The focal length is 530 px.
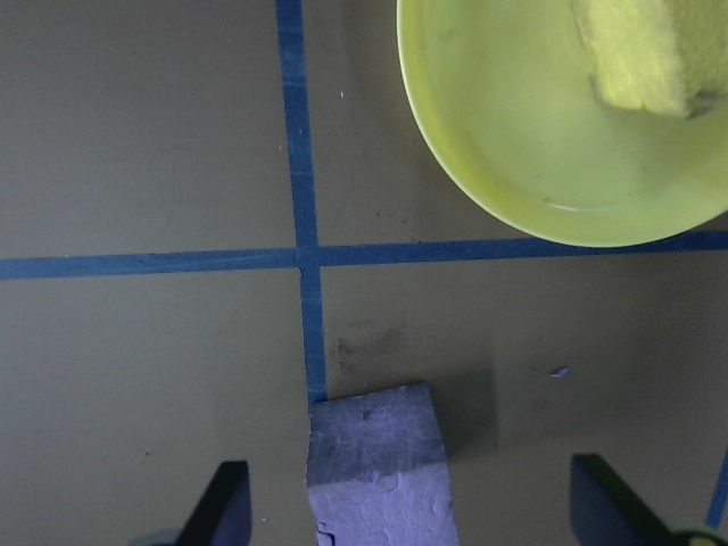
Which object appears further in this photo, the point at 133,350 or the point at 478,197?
the point at 133,350

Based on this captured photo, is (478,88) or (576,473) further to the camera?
(478,88)

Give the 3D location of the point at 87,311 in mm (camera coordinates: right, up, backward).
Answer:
(-133, -18, -248)

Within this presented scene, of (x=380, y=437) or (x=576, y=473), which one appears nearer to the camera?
(x=576, y=473)

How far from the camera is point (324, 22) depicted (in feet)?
0.68

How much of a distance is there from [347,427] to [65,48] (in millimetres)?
200

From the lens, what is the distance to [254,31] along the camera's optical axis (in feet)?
0.68

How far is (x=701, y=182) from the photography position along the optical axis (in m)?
0.23

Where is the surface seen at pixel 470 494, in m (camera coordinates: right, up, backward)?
(0.059, -0.128, -0.303)

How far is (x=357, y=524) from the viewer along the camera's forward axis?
0.23 metres

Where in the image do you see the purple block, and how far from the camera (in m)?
(382, 466), 0.223 m

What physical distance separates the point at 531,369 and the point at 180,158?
0.651 feet

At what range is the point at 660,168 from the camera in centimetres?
23.2

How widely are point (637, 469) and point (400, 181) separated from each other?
220 mm

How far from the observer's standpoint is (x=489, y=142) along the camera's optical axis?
22.5 cm

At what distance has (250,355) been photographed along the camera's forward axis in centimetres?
26.1

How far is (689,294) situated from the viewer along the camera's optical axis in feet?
0.86

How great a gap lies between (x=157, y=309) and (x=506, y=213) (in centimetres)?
16.6
